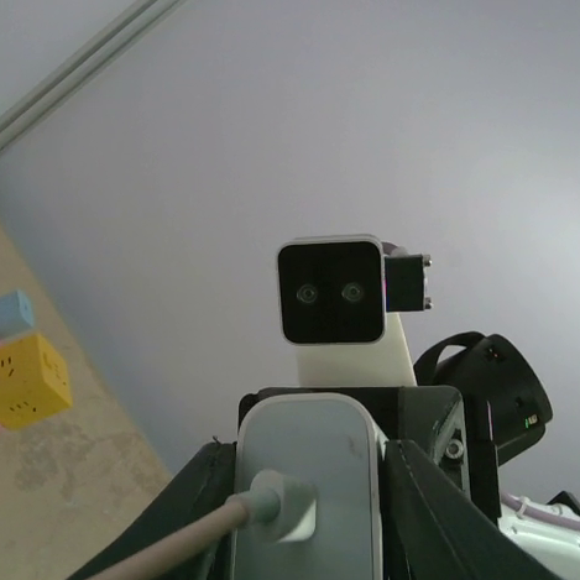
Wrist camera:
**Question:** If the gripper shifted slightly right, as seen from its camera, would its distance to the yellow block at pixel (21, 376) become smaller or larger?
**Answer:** larger

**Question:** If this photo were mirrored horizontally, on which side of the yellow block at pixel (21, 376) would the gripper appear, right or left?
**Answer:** left

